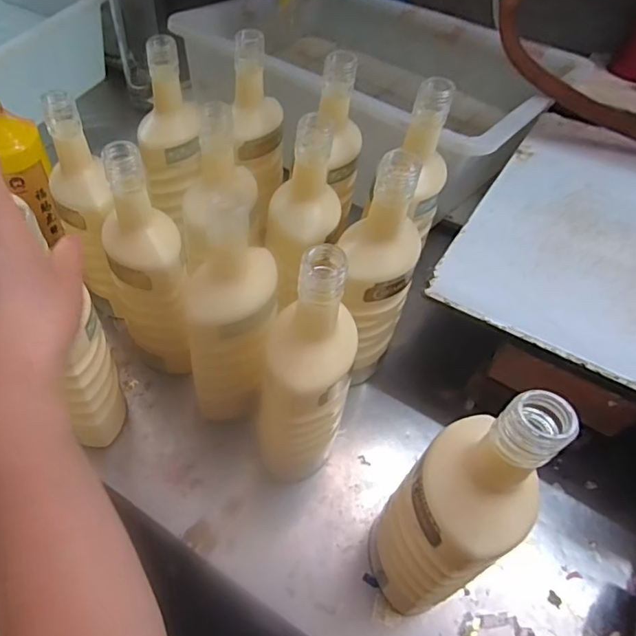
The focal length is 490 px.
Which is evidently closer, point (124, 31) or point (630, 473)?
point (630, 473)

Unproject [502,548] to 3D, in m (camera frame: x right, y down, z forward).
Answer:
(0.102, 0.136, 0.299)

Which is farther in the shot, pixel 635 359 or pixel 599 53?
pixel 599 53

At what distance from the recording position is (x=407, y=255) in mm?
456

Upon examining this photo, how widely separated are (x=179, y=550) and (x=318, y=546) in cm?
12.7

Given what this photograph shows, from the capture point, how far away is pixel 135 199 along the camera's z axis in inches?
15.51

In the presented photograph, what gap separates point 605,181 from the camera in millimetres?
615

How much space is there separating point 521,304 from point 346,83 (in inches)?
10.53

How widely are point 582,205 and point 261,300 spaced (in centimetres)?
38.9

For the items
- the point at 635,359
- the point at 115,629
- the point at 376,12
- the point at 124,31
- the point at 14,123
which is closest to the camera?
the point at 115,629

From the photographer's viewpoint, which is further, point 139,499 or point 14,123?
point 14,123

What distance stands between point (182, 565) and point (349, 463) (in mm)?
190

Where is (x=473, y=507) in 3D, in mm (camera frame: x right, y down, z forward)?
(85, 112, 296)

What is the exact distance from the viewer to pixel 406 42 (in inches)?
34.72

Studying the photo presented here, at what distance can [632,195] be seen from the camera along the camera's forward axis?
604 millimetres

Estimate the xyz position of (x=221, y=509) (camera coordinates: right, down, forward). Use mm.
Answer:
(-99, 189, 455)

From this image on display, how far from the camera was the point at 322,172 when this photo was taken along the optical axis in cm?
43.9

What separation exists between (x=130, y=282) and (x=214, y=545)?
257mm

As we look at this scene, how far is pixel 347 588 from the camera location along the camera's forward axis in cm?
41.5

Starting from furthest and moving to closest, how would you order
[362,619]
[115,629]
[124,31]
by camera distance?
[124,31] → [362,619] → [115,629]

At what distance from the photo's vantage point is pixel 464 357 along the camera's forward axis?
0.644 m

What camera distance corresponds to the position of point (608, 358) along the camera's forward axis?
0.459 metres

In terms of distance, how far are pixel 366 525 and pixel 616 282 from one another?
334 mm
